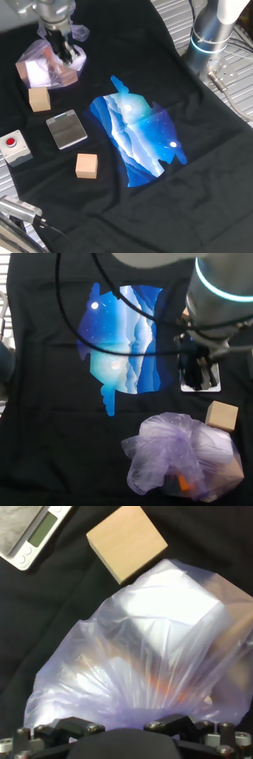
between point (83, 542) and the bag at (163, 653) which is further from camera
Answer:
Point (83, 542) is farther.
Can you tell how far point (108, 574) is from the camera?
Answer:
The depth is 37.5 cm.
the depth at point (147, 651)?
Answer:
Roughly 24.1 cm from the viewpoint.
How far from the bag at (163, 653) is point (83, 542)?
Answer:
It's about 20.0 cm.
